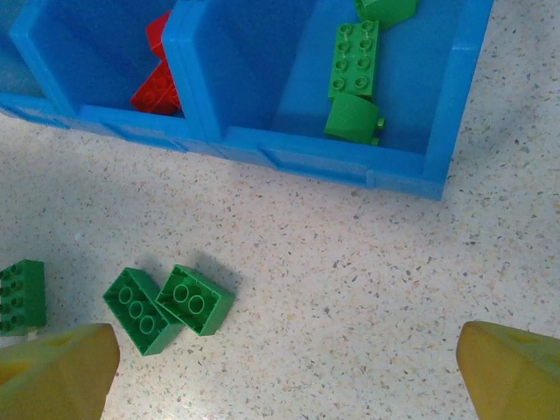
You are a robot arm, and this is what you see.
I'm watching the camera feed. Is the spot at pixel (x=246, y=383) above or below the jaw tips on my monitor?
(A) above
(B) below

B

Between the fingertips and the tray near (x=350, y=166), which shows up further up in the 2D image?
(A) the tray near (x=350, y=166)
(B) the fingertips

A

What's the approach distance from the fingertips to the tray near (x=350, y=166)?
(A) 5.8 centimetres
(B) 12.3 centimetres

B

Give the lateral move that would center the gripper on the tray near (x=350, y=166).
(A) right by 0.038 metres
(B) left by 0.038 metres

A

